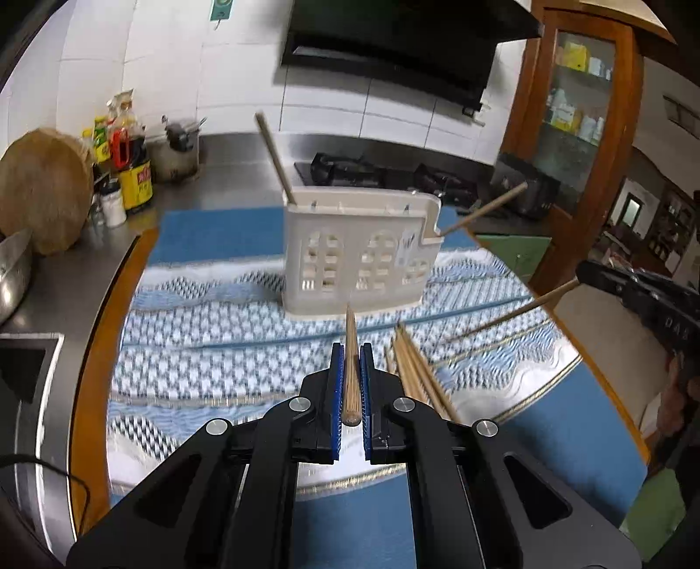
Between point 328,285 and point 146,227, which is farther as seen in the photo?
point 146,227

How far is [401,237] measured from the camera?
0.286m

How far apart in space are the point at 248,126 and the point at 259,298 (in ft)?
2.671

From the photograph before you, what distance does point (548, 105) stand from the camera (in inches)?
35.15

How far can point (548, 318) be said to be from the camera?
0.412 meters

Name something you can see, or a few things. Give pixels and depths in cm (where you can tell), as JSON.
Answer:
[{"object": "round wooden board", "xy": [44, 187]}, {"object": "white slotted holder", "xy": [359, 258], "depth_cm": 28.7}, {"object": "wooden chopstick", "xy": [351, 390]}, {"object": "patterned cloth", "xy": [210, 336], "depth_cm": 27.3}]

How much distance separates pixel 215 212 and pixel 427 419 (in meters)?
0.533

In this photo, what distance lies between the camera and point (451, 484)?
4.3cm

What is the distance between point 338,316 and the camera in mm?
333

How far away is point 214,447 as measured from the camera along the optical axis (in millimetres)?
53

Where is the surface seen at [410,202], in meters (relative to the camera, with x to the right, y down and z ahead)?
(0.074, -0.104, 0.334)

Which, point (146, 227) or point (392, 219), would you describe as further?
point (146, 227)

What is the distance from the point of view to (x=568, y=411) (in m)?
0.258

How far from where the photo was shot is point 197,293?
32.0 centimetres

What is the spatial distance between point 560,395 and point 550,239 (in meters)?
1.021

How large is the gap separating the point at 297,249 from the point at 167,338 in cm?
18.7

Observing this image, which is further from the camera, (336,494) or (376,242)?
(376,242)

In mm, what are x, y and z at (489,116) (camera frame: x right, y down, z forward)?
(712, -867, 1077)
